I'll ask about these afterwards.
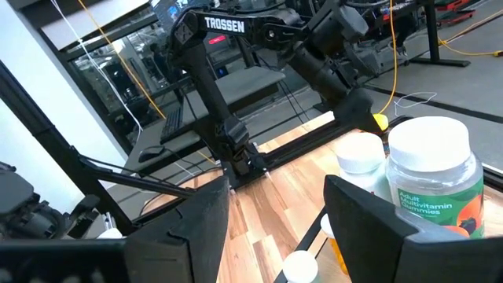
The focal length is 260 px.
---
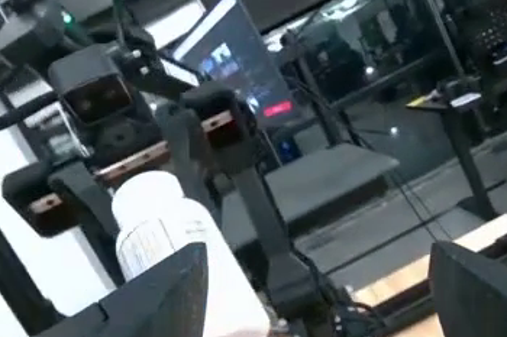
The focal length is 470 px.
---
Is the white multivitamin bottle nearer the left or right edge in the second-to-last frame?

right

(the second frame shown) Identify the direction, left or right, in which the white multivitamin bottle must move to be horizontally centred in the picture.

right

